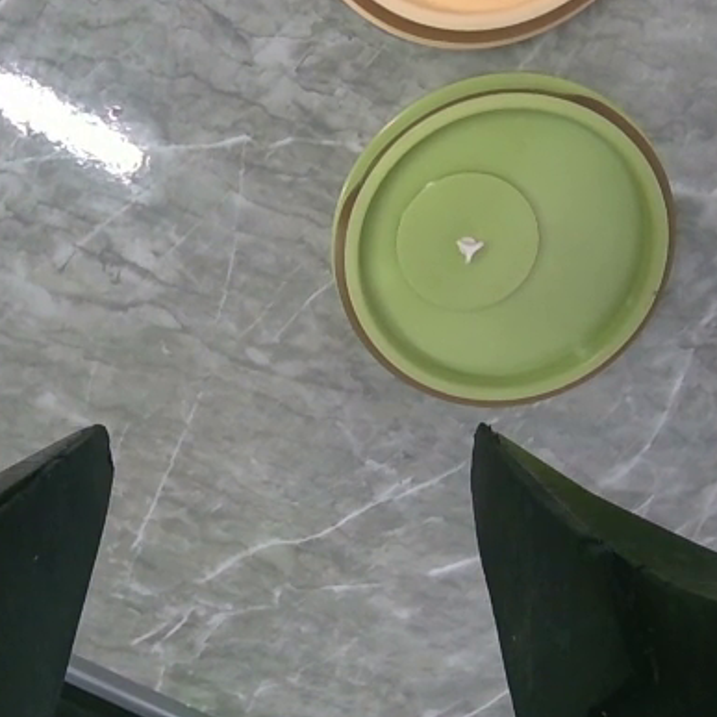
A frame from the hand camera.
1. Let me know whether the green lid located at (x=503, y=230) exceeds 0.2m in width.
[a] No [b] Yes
[a] No
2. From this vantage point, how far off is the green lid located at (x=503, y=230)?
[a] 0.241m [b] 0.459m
[a] 0.241m
